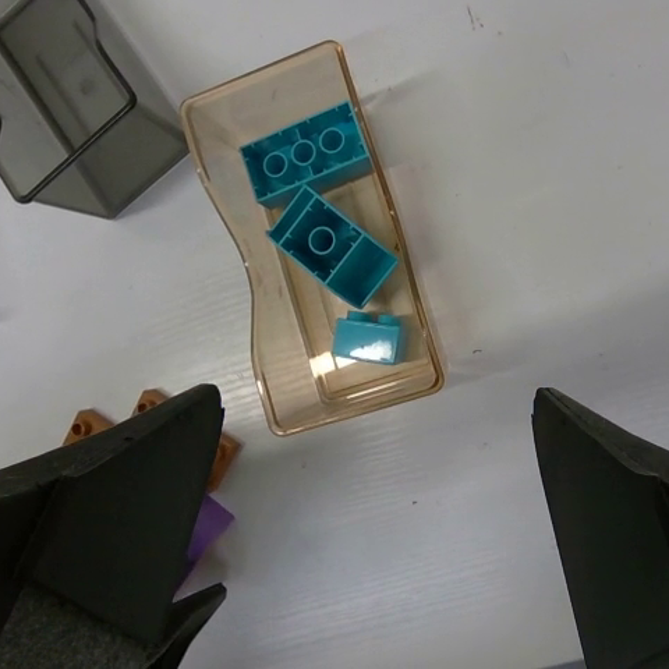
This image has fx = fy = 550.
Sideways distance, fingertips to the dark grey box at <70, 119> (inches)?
left by 7.6
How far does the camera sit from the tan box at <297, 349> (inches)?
11.9
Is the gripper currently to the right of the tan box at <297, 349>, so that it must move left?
yes
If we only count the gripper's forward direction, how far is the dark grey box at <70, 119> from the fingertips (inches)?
8.9
